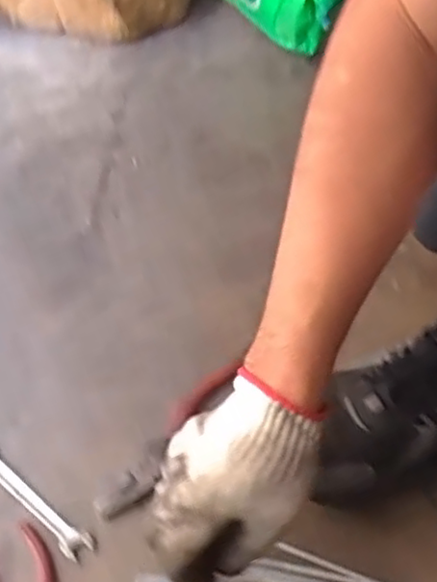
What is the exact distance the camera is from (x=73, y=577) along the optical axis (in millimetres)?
515

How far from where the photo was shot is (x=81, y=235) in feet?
2.39

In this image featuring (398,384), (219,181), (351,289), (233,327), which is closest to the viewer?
(351,289)

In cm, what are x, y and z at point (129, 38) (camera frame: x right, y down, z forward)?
(-12.1, -34.1, 92.7)

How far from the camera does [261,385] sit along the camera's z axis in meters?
0.41

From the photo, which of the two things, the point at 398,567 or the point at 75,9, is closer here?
the point at 398,567

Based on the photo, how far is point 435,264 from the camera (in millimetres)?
662

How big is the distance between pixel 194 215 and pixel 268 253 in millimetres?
89

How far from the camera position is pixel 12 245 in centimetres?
73.2

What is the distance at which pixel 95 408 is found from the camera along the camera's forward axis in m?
0.59

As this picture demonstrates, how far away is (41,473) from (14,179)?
0.38 m

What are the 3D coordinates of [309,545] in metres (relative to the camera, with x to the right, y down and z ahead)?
(0.068, 0.193, 0.516)

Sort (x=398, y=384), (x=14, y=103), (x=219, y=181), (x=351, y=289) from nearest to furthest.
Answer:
1. (x=351, y=289)
2. (x=398, y=384)
3. (x=219, y=181)
4. (x=14, y=103)

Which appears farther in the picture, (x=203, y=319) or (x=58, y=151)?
(x=58, y=151)

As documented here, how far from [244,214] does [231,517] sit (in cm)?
39.3

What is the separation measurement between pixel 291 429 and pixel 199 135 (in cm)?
49.7

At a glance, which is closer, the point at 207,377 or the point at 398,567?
the point at 398,567

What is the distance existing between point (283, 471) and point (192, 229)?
0.37 meters

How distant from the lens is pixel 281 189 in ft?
2.46

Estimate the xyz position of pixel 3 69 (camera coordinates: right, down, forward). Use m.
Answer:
(-0.286, -0.294, 0.900)

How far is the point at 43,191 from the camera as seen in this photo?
0.79 metres

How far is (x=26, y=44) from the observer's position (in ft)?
3.11

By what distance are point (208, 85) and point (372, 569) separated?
1.965ft
